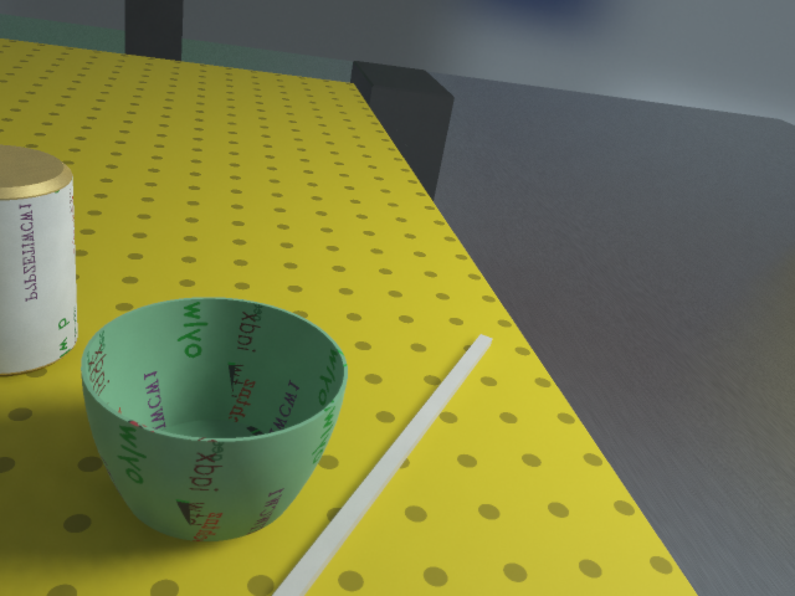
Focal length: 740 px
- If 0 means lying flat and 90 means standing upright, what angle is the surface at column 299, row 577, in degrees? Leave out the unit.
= 0
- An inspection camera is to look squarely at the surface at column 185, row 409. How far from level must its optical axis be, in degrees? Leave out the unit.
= 22
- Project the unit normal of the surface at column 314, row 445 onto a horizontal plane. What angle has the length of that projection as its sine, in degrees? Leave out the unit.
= 82
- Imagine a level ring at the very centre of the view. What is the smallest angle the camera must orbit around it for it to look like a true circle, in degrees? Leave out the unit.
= 63
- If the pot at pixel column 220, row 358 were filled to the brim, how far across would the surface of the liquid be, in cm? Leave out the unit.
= 11.2
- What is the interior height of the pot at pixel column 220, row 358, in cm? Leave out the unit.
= 6.6
